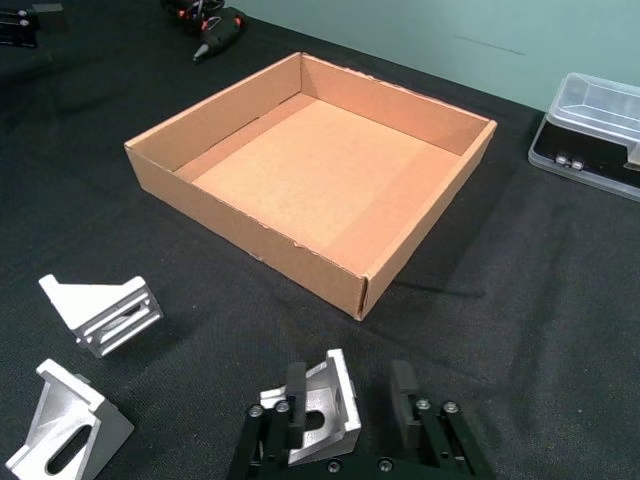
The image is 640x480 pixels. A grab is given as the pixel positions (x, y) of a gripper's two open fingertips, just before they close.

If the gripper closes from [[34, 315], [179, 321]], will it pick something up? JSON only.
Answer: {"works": true}

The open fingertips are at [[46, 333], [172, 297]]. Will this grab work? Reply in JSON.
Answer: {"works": true}

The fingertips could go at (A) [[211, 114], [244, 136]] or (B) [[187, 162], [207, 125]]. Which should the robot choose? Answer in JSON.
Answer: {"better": "A", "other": "slips"}

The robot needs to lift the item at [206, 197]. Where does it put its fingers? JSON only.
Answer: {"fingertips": [[416, 206], [452, 223]]}

